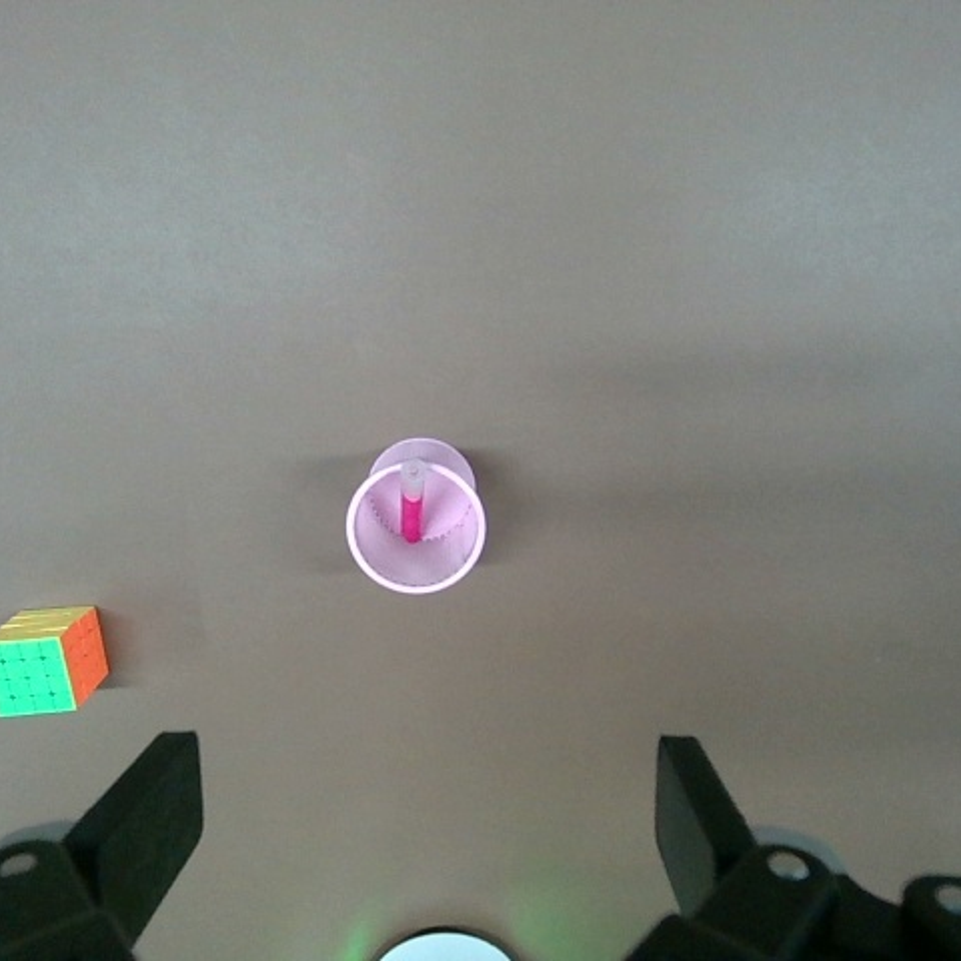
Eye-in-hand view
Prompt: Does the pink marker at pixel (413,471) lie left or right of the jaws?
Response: Left, that's it.

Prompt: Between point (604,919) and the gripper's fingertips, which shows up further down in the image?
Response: In the image, point (604,919) appears further down.

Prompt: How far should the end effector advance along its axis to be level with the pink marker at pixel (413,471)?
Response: 0.336 m.

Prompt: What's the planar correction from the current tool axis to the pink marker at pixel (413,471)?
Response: You'd move 0.032 m to the left and 0.044 m up.

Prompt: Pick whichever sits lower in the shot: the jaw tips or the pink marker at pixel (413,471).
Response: The jaw tips are lower in the shot.

